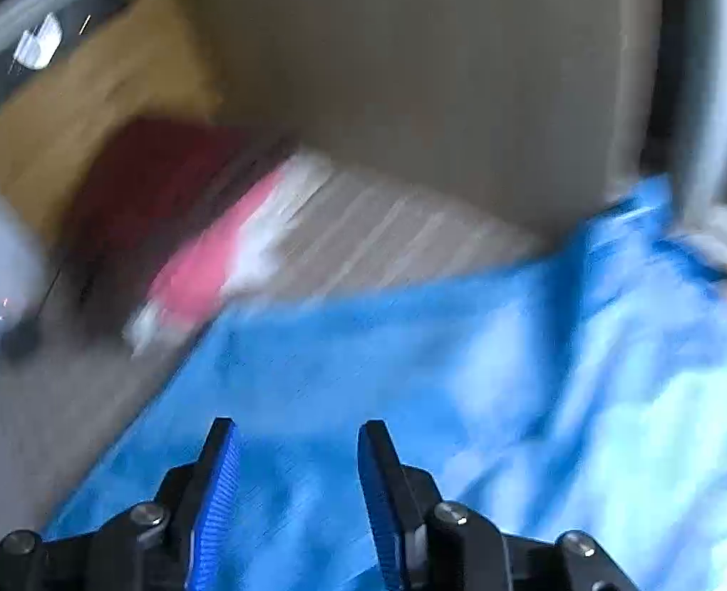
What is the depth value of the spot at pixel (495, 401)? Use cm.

30.6 cm

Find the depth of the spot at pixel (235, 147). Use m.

0.409 m

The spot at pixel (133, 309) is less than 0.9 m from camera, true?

Yep

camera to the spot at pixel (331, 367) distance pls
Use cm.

35.0 cm

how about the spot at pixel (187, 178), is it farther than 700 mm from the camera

Nope

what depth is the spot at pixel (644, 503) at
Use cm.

22.9 cm

